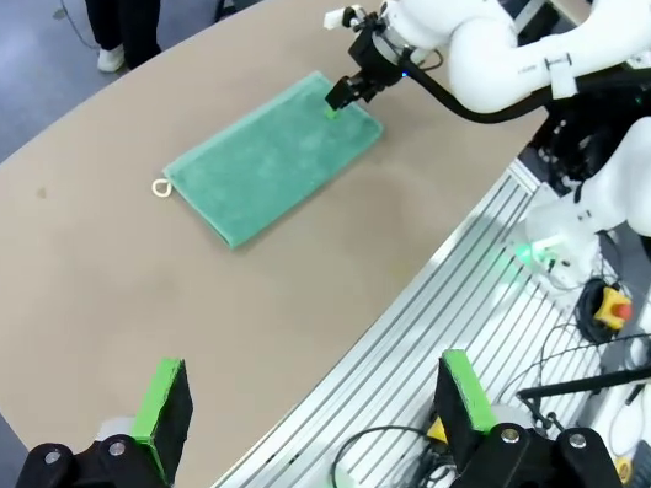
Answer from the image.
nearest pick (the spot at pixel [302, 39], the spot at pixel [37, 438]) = the spot at pixel [37, 438]
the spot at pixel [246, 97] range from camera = 74 cm
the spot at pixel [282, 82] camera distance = 77 cm
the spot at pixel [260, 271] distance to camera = 65 cm
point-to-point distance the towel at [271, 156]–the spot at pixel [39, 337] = 46 cm
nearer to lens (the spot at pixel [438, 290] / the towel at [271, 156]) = the towel at [271, 156]
